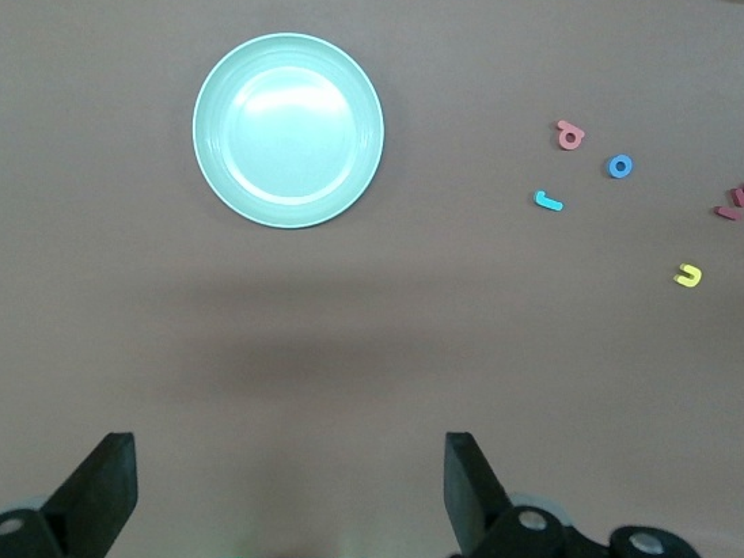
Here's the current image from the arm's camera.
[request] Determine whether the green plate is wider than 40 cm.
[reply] nope
